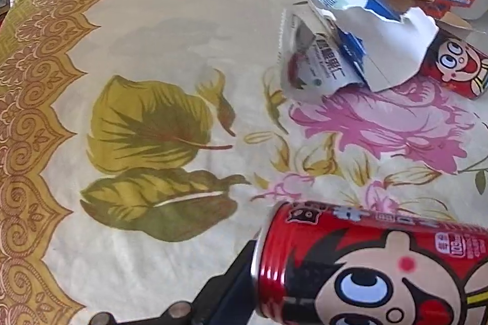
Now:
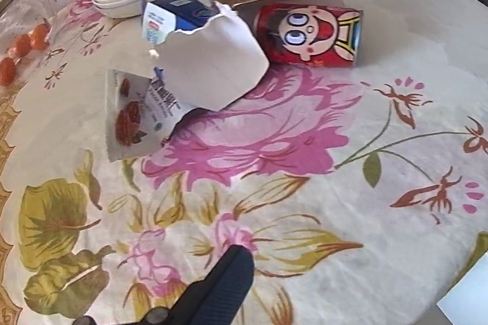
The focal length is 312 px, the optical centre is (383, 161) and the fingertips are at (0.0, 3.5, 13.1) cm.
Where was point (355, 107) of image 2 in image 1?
[470, 131]
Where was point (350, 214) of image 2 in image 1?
[466, 208]
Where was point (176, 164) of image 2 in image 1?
[329, 123]
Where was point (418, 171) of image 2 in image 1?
out of view
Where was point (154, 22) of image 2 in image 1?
out of view
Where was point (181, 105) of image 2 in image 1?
[347, 74]
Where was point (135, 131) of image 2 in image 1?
[296, 77]
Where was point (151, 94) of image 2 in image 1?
[314, 49]
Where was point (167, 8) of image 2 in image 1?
out of view
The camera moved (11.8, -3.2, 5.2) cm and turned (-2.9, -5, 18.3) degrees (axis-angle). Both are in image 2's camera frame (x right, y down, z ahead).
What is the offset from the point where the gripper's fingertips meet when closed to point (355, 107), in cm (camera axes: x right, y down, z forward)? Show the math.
In image 1: (470, 131)
Lens distortion: small
With the camera's turn undone = (470, 131) rotated by (2.9, 5, -18.3) degrees = (484, 83)
Shift in x = 484 - 355 = 129 px
Pixels from centre = 484 - 383 = 101 px
Depth = (focal length * move right - pixels from centre * move ahead) / shift = (312 * 11.8 - 101 * 5.2) / 129 = (3681.6 - 525.2) / 129 = 3156.4 / 129 = 24.5 cm
Right of the camera = (x - centre x) * depth / focal length = (355 - 383) * 24.5 / 312 = -2.2 cm
Down from the camera = (y - centre y) * depth / focal length = (107 - 161) * 24.5 / 312 = -4.2 cm
Offset = (right, down, depth) - fingertips = (-2.2, -4.2, 24.5) - (0.0, 3.5, 13.1) = (-2.2, -7.7, 11.4) cm
If I closed now, would that point be between the fingertips? no
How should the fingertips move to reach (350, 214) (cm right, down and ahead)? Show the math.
In image 1: (466, 208)
Lens distortion: small
With the camera's turn undone = (466, 208) rotated by (2.9, 5, -18.3) degrees = (504, 160)
Shift in x = 504 - 350 = 154 px
Pixels from centre = 504 - 383 = 121 px
Depth = (focal length * move right - pixels from centre * move ahead) / shift = (312 * 11.8 - 121 * 5.2) / 154 = (3681.6 - 629.2) / 154 = 3052.4 / 154 = 19.8 cm
Right of the camera = (x - centre x) * depth / focal length = (350 - 383) * 19.8 / 312 = -2.1 cm
Down from the camera = (y - centre y) * depth / focal length = (214 - 161) * 19.8 / 312 = 3.4 cm
Offset = (right, down, depth) - fingertips = (-2.1, 3.4, 19.8) - (0.0, 3.5, 13.1) = (-2.1, -0.1, 6.7) cm
If I closed now, would that point be between the fingertips? no
